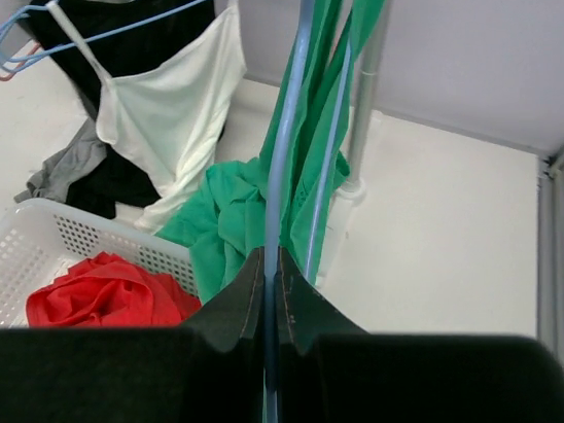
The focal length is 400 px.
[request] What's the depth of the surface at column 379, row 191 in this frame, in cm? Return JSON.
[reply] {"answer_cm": 69.7}
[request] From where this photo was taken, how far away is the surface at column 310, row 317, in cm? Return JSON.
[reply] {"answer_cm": 8.2}
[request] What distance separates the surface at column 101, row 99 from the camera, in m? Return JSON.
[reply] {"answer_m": 0.491}
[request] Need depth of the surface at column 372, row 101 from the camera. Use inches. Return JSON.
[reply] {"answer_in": 20.2}
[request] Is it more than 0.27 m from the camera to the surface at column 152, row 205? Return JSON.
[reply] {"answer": true}
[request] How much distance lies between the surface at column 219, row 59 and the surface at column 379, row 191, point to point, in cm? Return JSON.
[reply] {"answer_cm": 34.3}
